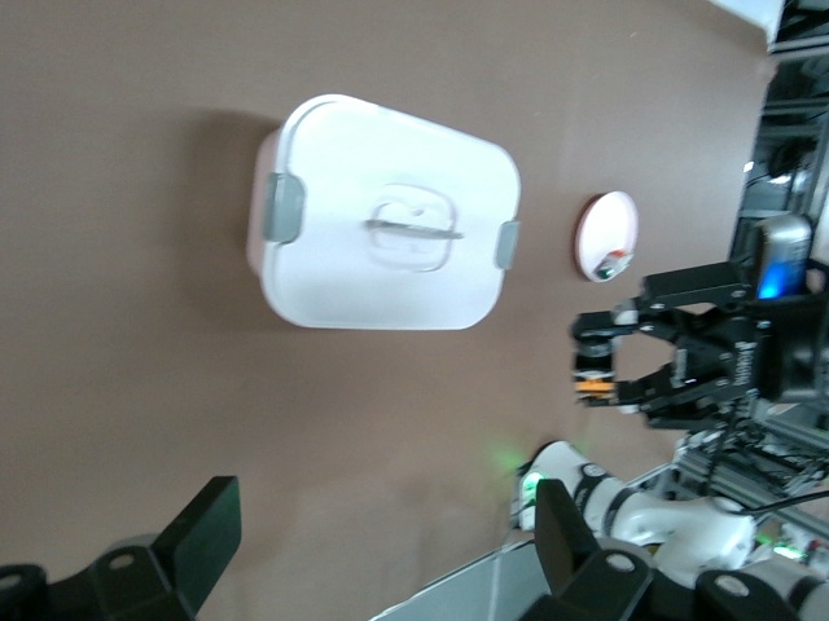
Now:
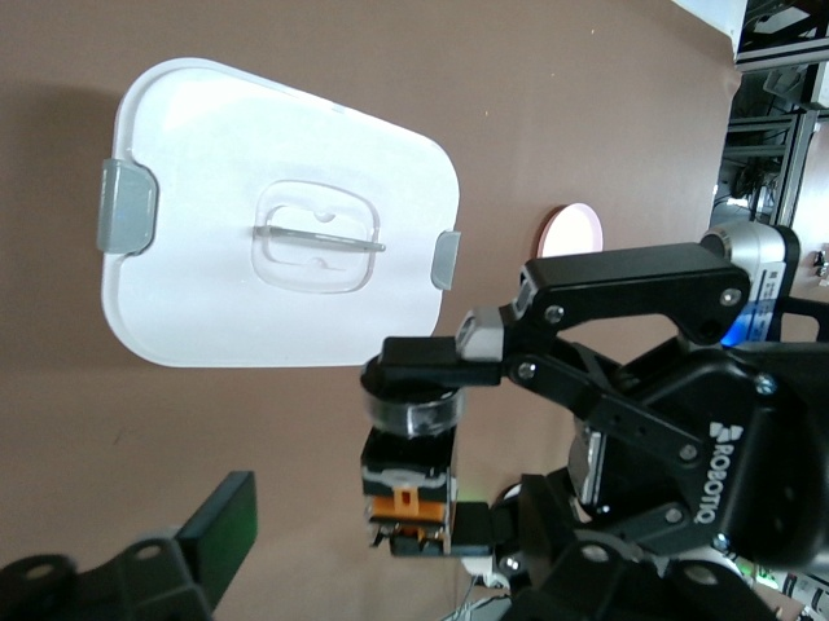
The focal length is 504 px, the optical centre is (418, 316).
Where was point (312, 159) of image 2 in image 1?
[410, 167]
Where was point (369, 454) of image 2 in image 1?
moved
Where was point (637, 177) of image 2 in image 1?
[670, 166]
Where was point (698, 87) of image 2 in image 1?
[732, 79]
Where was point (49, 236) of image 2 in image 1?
[204, 226]
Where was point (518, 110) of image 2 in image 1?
[564, 110]
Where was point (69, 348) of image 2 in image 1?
[214, 313]
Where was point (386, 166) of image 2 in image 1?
[464, 170]
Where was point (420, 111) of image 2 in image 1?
[481, 116]
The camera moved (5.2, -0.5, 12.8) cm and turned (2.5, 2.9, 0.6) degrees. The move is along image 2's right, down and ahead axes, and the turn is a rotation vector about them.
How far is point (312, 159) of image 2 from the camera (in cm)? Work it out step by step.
In image 1: (410, 167)
Lens distortion: small
With the camera's turn undone = (410, 167) rotated by (-2.5, -2.9, -0.6) degrees = (383, 191)
Disparity in x = 383 - 312 = 71 px
Pixels from centre = 383 - 418 = -35 px
Depth = (focal length * move right - pixels from centre * move ahead) / disparity = (504 * 5.2 - (-35) * 12.8) / 71 = (2620.8 - (-448)) / 71 = 3068.8 / 71 = 43.2 cm
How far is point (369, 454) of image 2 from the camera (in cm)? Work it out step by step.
In image 1: it moved, so can't triangulate
Depth by eye: about 19.5 cm
